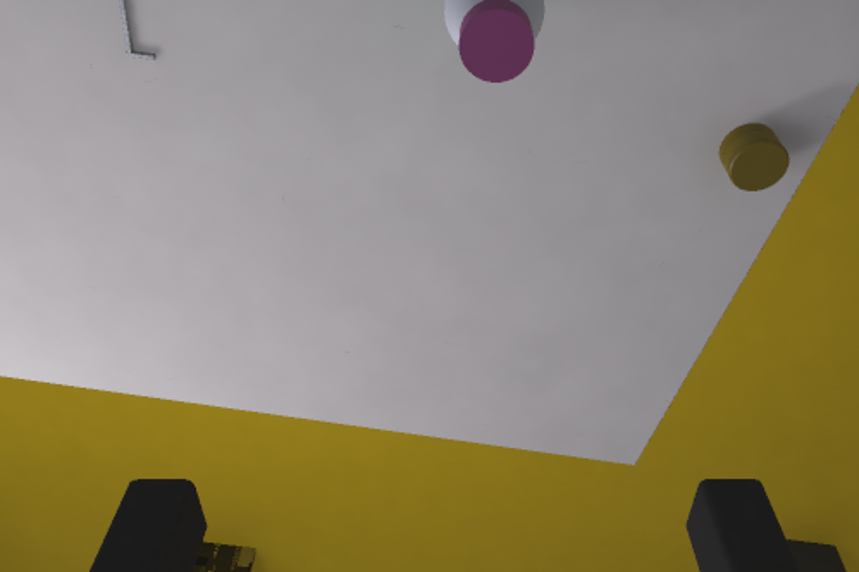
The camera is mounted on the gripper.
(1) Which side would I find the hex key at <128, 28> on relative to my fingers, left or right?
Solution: left
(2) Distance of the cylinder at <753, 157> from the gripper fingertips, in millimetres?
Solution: 376
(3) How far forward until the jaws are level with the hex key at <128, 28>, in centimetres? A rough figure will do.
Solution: 34
